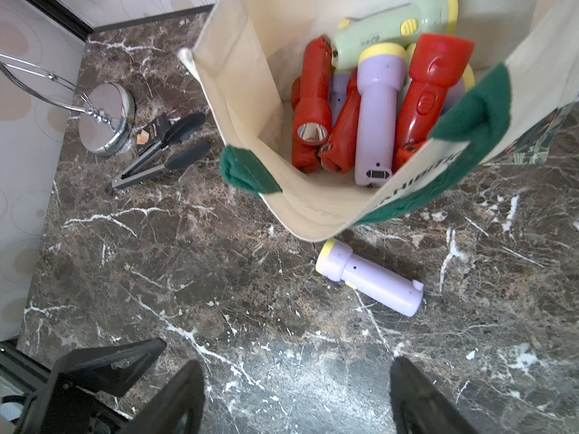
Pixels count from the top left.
The arm's lateral step to align the jaws with the lilac flashlight at (397, 292) is 110 millimetres to the right.
Along the gripper's pointing direction, the lilac flashlight at (397, 292) lies ahead of the fingertips by 161 millimetres.
